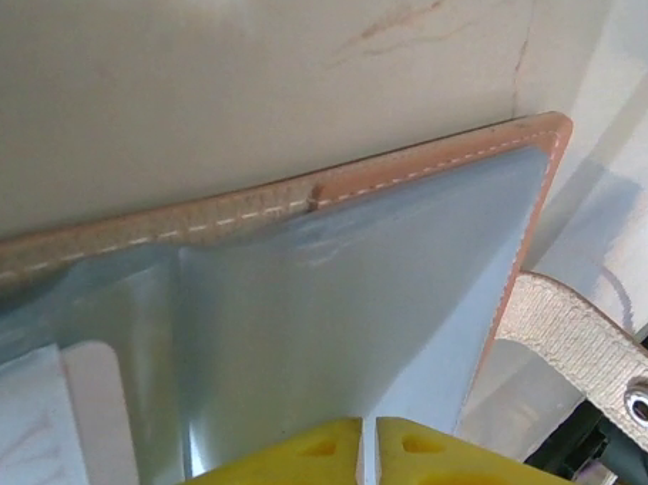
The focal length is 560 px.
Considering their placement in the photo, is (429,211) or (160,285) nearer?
(160,285)

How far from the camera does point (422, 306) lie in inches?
3.80

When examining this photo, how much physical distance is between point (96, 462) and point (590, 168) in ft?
0.40

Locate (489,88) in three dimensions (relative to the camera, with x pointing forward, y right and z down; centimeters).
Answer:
(8.5, 2.6, -2.4)

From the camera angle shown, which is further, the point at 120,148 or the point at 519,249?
the point at 519,249

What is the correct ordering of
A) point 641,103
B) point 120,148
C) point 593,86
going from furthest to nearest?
1. point 641,103
2. point 593,86
3. point 120,148

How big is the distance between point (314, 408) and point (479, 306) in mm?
45

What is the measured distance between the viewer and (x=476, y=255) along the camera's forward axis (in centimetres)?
10.2

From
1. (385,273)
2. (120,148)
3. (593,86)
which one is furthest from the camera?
(593,86)

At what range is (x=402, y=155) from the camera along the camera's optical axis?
7.7 cm

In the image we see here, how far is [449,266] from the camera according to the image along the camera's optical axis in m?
0.10

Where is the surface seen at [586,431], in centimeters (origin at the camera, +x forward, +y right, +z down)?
(31.8, 15.3, 11.1)

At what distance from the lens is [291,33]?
2.25 inches

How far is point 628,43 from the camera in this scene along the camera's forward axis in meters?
0.11

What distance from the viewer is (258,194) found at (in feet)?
0.21

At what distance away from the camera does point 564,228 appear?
0.461ft

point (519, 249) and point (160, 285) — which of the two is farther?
point (519, 249)

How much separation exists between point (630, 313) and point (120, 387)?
10.96 inches

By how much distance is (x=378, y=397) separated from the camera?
4.00 inches

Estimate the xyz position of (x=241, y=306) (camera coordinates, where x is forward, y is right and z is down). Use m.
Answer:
(0.067, -0.010, 0.008)

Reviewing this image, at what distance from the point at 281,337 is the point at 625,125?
0.11 meters

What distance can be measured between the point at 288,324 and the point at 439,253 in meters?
0.03
